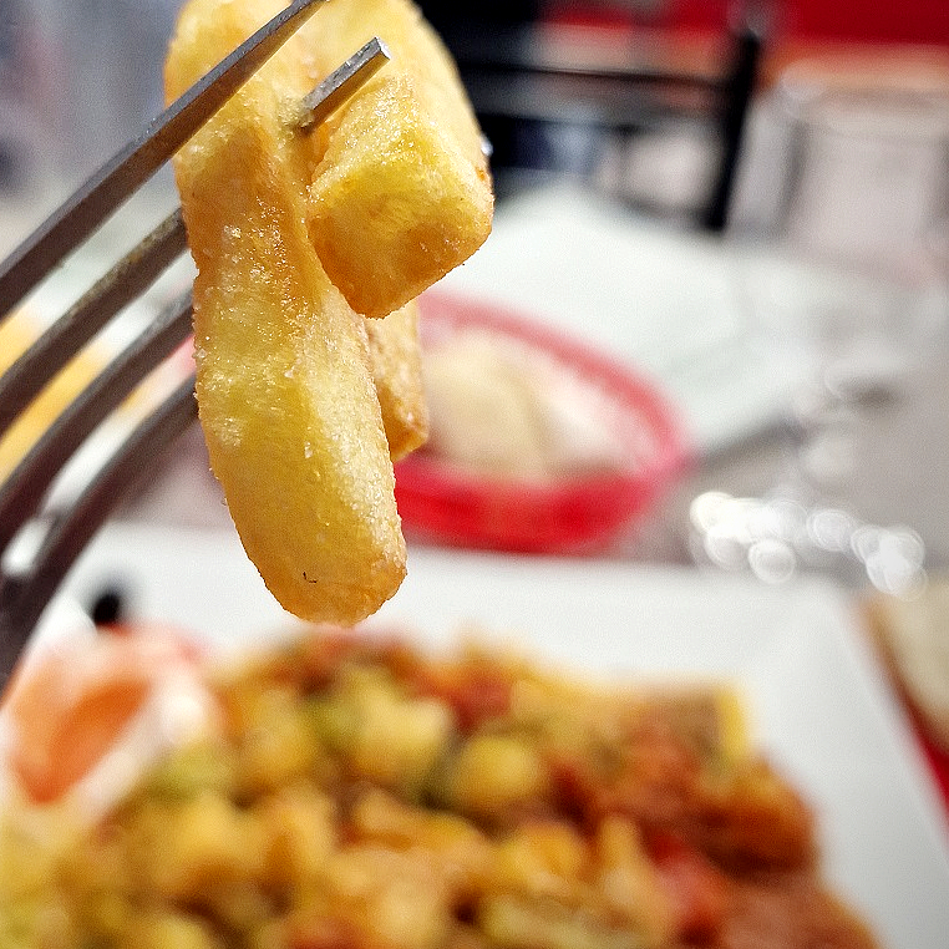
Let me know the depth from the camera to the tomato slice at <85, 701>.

26.2 cm.

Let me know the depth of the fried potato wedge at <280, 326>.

14.5 cm.

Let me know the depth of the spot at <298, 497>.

14.3 cm.

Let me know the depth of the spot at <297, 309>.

14.6 cm.

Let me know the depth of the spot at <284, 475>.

14.3 cm.

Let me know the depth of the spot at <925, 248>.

30.6 cm.

